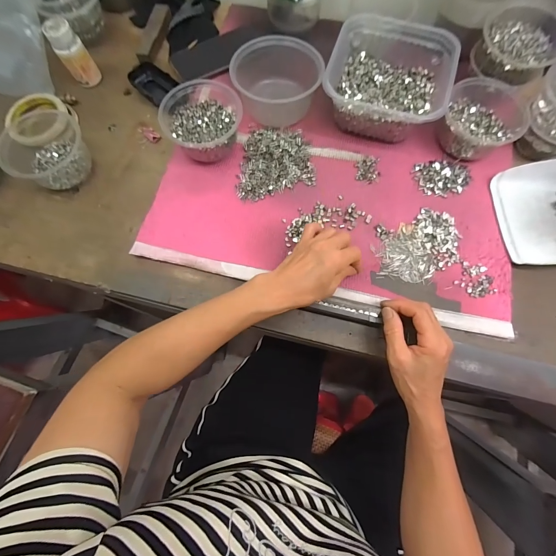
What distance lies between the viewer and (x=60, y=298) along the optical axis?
107.0 cm

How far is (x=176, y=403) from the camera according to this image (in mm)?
867

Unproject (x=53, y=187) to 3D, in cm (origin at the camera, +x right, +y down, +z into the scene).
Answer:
(-34.1, -13.7, 43.9)

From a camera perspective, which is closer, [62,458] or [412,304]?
[62,458]

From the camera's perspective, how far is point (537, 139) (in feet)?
1.398

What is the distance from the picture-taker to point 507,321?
0.371m

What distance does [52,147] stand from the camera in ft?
1.480

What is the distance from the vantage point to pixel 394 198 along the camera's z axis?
43.1cm

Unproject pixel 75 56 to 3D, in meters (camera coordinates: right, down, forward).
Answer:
(-0.326, -0.356, 0.470)

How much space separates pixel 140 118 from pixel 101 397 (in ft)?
1.526

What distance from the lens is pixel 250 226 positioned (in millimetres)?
423

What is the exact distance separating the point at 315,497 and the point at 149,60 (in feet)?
2.435

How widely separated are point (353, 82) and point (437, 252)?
0.994ft

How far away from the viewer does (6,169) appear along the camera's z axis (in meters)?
0.399

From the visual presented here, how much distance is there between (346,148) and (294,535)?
1.640 feet

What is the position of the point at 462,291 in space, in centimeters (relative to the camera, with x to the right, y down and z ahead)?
(25.0, 1.8, 38.5)

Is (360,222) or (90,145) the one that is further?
(90,145)

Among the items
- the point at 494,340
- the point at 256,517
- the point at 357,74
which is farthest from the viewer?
the point at 357,74

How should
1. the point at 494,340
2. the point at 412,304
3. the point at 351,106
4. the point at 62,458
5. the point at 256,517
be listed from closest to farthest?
the point at 62,458 → the point at 256,517 → the point at 412,304 → the point at 494,340 → the point at 351,106

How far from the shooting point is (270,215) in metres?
0.427

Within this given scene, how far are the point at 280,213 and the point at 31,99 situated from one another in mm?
459

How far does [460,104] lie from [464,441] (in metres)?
0.595

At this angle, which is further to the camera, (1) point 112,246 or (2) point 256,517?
(1) point 112,246
